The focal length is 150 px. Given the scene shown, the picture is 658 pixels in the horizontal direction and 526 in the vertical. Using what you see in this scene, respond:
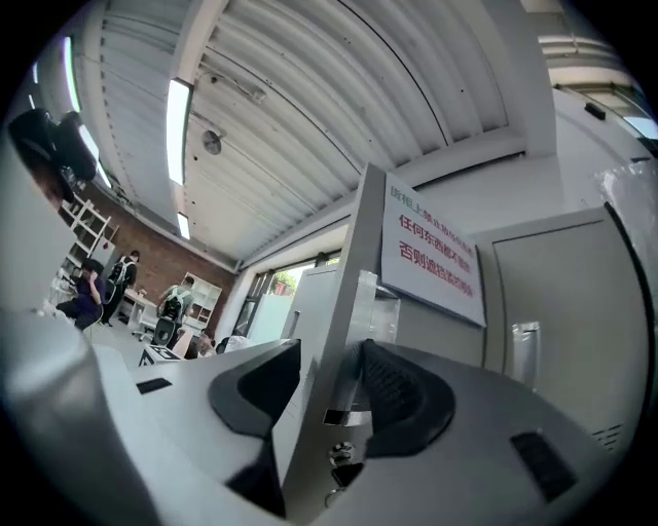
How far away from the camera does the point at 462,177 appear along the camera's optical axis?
2.510 ft

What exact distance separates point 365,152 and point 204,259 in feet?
15.36

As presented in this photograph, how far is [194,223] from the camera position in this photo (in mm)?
2840

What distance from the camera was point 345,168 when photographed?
1243 millimetres

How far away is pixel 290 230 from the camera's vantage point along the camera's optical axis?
7.268 ft

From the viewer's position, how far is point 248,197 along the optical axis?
6.025 feet

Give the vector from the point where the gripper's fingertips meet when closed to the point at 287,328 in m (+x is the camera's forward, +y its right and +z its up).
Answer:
(0.426, -0.148, -0.182)

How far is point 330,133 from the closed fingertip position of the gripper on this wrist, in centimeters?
136.4

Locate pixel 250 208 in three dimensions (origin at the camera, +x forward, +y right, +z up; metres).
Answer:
(2.021, -1.144, 0.806)

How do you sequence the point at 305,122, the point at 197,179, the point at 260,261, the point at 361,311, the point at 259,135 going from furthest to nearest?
the point at 260,261, the point at 197,179, the point at 259,135, the point at 305,122, the point at 361,311

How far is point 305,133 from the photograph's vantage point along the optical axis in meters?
1.01

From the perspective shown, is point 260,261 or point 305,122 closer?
point 305,122

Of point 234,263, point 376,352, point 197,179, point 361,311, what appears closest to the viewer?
point 376,352

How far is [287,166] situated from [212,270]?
397.3cm

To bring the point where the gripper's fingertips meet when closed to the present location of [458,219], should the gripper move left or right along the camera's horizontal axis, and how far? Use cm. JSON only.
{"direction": "right", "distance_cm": 71.2}

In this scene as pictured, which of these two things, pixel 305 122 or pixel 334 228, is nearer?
pixel 305 122

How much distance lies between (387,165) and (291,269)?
7.052 ft

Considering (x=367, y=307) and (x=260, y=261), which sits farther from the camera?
(x=260, y=261)

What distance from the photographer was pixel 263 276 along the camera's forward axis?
3.59 metres

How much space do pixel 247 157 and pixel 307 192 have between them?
0.74 meters

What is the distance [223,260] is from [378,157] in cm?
449.8

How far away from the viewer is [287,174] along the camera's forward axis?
55.53 inches

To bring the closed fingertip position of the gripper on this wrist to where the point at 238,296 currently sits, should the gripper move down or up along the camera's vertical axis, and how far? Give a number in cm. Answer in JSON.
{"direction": "down", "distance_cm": 74.7}

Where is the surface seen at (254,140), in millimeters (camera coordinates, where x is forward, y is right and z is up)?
(1108, -685, 1127)

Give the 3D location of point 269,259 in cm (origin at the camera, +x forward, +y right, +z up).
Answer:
(273.7, -110.0, 8.3)

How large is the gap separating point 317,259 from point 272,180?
3.546 ft

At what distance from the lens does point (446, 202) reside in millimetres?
790
